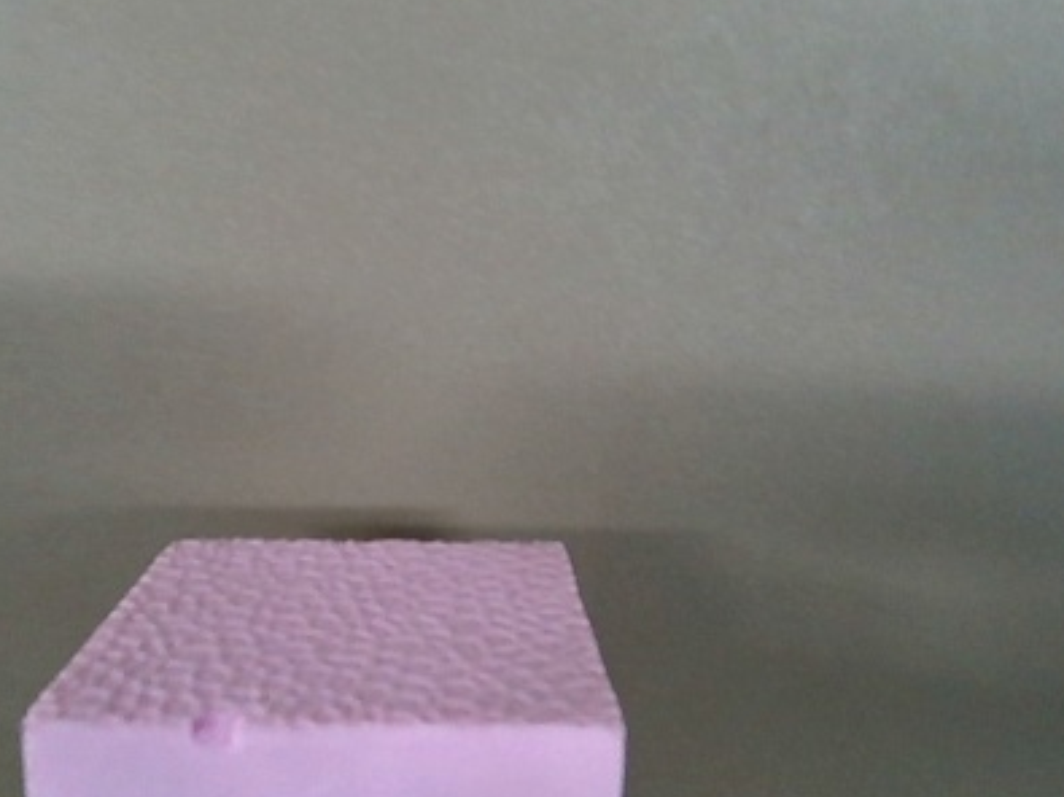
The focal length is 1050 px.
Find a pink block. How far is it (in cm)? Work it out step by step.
Position in the image: (375, 725)
Opposite edges: (25, 729), (623, 742)
Apparent size = √((623 − 25)² + (742 − 729)²) = 598 px
True size ≈ 5.9 cm
Depth = focal length × true size / apparent size = 1050 × 5.9 / 598 = 10.4 cm
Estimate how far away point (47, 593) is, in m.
0.20
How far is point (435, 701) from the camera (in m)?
0.11
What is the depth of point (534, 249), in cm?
19.3
